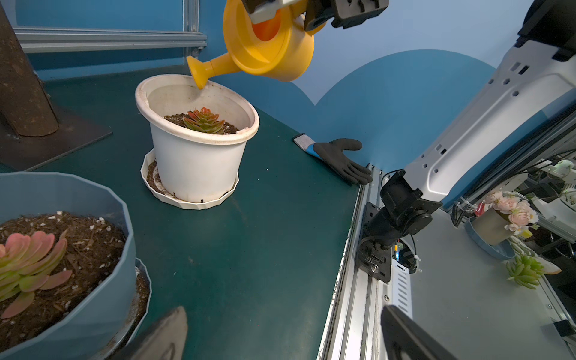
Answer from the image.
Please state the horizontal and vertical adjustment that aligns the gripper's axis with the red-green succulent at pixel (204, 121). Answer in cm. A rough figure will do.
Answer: left 12 centimetres / up 4 centimetres
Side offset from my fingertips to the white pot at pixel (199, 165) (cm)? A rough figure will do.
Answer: left 12 centimetres
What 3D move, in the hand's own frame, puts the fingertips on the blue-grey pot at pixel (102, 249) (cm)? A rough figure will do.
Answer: left 16 centimetres / down 3 centimetres / forward 8 centimetres
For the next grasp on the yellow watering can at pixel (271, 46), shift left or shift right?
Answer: left
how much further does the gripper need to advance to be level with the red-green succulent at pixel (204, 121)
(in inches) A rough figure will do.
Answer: around 10 inches
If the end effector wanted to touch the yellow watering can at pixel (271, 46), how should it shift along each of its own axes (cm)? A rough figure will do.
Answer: left 2 centimetres / up 13 centimetres / forward 23 centimetres
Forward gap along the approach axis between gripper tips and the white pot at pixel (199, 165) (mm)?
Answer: around 208 millimetres
